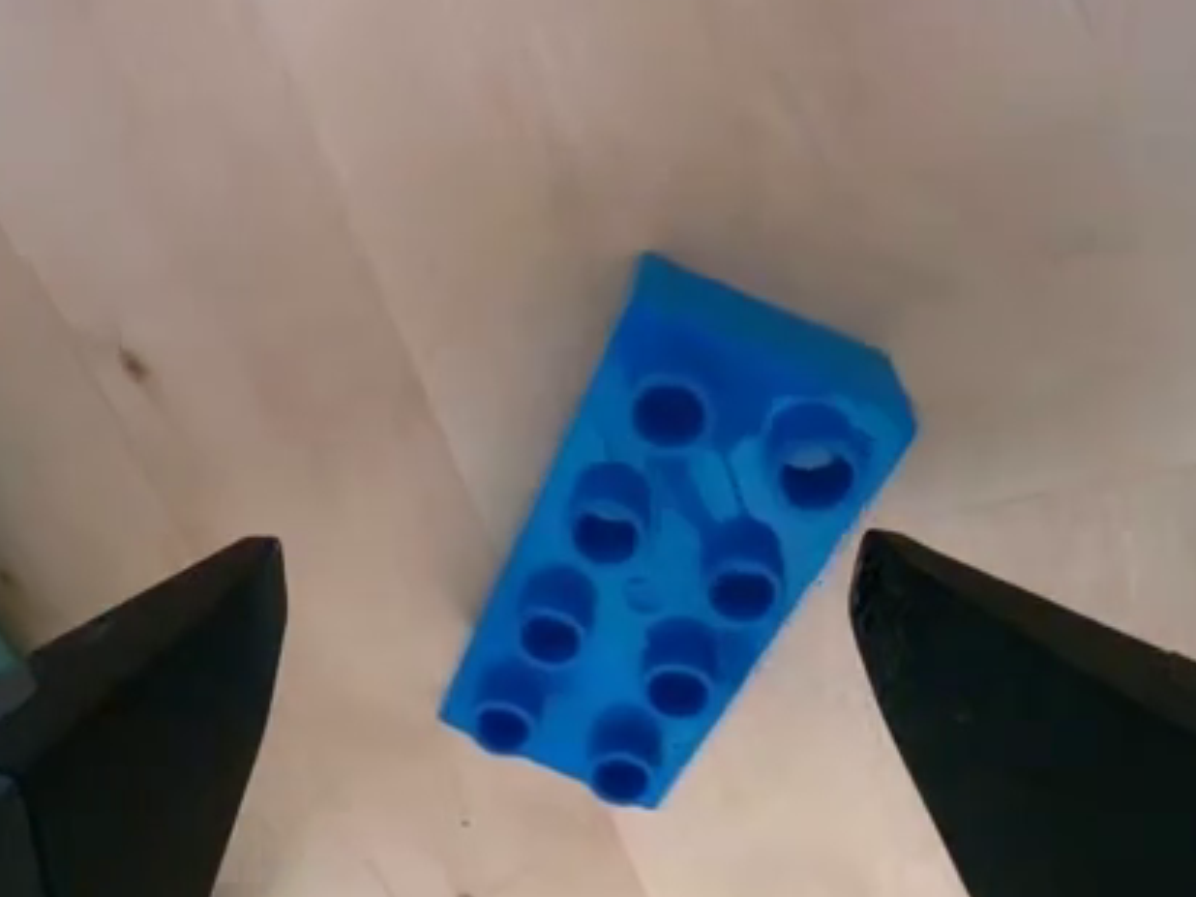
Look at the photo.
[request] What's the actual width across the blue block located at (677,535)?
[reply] 3.4 centimeters
